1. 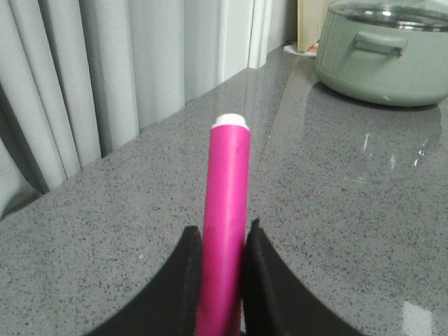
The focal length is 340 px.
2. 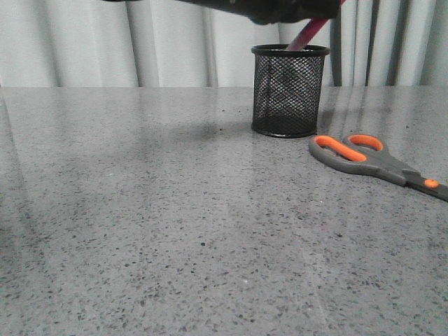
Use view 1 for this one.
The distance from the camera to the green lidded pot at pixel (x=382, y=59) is 513 mm.
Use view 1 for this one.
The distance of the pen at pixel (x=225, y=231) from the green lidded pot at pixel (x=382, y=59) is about 495 mm.
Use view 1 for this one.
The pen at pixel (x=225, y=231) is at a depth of 108 mm.
